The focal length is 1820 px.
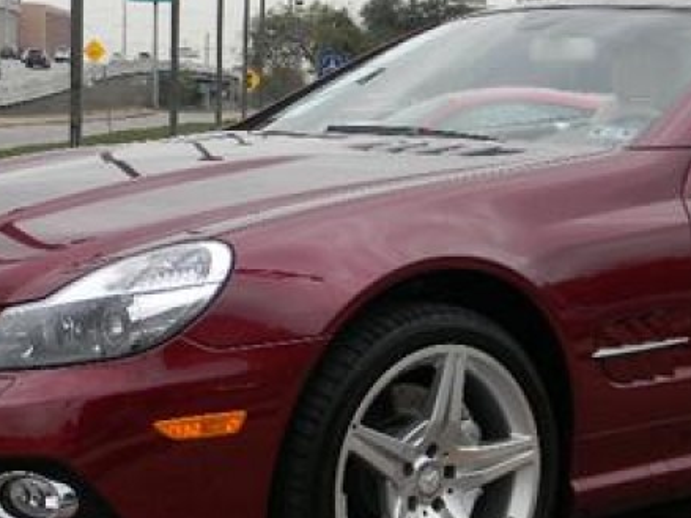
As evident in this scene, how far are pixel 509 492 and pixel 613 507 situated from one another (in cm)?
31

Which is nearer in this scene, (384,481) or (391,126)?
(384,481)

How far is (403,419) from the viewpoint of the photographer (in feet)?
12.7

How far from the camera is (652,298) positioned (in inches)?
163

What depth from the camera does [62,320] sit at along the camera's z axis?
3.50m

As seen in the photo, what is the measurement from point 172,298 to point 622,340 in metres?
1.12

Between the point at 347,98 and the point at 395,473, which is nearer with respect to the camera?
the point at 395,473

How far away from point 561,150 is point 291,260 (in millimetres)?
986

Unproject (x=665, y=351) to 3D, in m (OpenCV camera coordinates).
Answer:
(0.74, 0.21, 4.16)

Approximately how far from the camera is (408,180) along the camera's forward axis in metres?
4.00

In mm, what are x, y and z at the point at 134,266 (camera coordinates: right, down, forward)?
(-409, 15, 3558)

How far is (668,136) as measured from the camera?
14.4ft

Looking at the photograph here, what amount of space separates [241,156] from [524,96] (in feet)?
2.60

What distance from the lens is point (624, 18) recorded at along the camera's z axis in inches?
194

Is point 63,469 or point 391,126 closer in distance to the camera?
point 63,469

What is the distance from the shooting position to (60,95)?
258ft

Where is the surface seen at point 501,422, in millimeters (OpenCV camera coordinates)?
(338, 355, 3927)

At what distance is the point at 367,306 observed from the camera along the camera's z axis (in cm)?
373

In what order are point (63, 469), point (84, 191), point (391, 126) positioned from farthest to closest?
point (391, 126)
point (84, 191)
point (63, 469)

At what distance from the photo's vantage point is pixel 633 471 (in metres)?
4.16

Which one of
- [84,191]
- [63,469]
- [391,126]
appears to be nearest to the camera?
[63,469]

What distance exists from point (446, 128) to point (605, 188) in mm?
676

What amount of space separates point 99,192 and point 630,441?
1.32 meters
